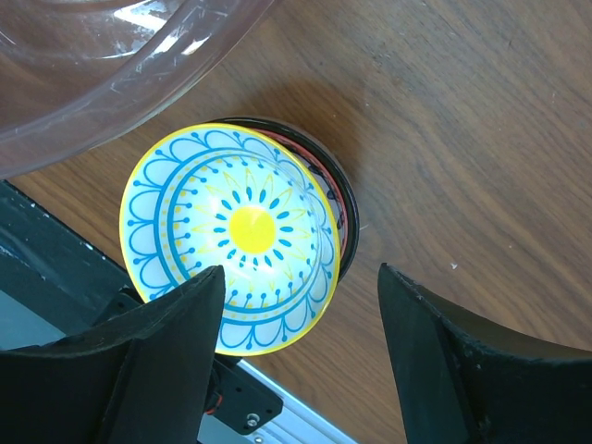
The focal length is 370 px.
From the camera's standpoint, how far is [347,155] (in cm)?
25.7

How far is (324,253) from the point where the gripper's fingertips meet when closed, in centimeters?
3.7

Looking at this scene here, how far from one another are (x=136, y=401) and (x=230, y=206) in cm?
16.4

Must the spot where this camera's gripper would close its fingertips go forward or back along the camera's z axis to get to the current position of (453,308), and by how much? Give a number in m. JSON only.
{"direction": "back", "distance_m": 0.054}

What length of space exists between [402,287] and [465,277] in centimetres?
20.2

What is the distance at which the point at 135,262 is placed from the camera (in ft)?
0.671

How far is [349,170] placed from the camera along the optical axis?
0.262 meters

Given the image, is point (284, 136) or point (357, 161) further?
point (357, 161)

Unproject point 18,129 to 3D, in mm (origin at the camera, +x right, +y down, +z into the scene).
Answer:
(-84, -29, 106)

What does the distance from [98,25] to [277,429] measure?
15.87 inches

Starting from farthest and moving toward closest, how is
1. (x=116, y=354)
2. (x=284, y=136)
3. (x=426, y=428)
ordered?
(x=284, y=136) > (x=426, y=428) > (x=116, y=354)

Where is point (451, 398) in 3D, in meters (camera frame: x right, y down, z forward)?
(0.031, 0.035, 0.075)

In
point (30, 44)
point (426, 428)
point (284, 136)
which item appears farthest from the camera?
point (30, 44)

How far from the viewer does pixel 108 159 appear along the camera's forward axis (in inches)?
11.18

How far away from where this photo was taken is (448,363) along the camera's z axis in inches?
3.00

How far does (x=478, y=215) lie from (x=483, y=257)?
3.7 centimetres

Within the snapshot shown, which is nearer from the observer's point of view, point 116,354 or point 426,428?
point 116,354

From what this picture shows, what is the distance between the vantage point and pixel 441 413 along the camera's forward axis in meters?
0.080

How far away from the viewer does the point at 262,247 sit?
229 mm

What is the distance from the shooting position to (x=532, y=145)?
0.238m

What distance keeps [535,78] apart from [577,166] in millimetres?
68

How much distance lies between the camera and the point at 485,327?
0.266 ft

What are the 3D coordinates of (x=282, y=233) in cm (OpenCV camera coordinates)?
(-1.3, 0.4, 22.3)

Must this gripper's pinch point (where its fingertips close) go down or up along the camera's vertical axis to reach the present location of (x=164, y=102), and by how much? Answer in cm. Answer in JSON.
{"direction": "up", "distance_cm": 5.2}

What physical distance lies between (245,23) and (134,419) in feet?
0.303

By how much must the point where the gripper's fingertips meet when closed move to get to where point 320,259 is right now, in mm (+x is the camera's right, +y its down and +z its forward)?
(10, -1, 40)

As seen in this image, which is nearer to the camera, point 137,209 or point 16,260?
point 137,209
